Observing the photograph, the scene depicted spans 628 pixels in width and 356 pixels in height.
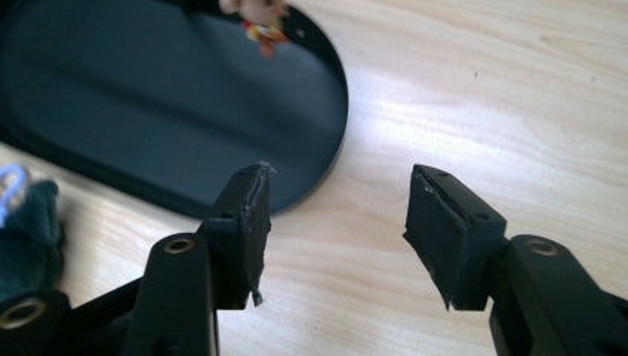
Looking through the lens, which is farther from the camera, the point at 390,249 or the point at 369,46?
the point at 369,46

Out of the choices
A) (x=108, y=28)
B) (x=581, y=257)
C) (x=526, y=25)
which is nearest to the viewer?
(x=581, y=257)

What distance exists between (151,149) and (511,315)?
23.5 cm

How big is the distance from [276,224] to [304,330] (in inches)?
2.78

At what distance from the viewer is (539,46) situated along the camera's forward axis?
0.223 meters

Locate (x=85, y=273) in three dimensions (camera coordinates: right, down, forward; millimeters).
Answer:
(-162, 68, 227)

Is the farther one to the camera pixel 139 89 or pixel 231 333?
pixel 139 89

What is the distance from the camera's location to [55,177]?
0.784 ft

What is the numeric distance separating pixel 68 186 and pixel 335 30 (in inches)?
9.00

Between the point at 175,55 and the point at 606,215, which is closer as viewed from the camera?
the point at 606,215

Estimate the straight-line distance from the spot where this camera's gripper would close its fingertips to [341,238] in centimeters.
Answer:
10.8

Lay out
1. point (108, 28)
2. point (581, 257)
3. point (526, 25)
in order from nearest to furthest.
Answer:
point (581, 257) → point (526, 25) → point (108, 28)

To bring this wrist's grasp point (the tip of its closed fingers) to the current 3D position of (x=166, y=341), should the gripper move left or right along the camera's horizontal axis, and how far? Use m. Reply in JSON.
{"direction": "left", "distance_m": 0.031}

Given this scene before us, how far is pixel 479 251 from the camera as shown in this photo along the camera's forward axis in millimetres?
74

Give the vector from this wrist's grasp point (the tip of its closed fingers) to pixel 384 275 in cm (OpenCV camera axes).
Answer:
(3.7, 5.7, 9.7)

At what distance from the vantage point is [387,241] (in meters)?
0.212

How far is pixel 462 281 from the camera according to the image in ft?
0.252

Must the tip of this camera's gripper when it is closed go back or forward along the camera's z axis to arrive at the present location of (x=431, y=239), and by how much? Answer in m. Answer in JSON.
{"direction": "back", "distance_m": 0.022}

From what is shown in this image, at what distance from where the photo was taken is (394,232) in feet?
0.696

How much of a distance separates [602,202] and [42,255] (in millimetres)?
362

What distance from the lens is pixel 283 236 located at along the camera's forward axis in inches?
8.59

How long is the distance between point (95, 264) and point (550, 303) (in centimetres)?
26.4

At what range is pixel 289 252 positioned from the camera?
216 millimetres

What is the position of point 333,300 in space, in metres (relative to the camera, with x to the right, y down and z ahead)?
(0.013, 0.080, 0.210)

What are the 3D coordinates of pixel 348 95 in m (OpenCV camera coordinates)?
(0.024, -0.055, 0.216)

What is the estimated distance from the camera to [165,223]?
227mm

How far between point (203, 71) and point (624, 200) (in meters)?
0.296
